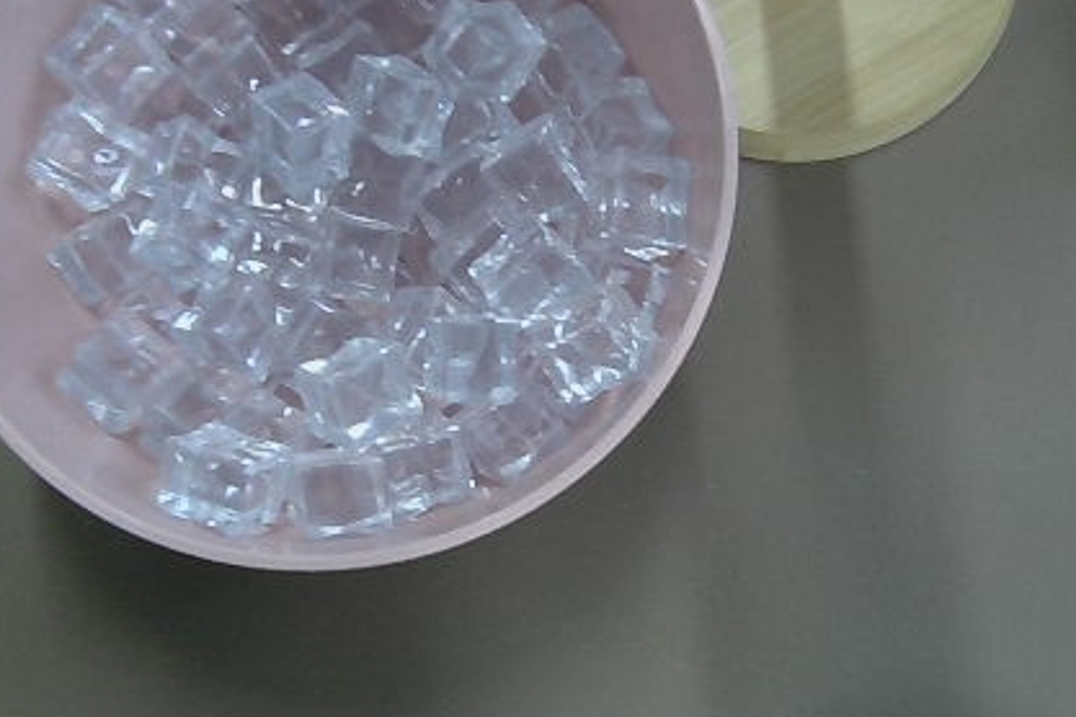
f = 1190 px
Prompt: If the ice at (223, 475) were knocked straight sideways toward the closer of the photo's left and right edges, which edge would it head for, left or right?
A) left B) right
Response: A

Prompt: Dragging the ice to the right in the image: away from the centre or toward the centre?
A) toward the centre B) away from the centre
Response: A

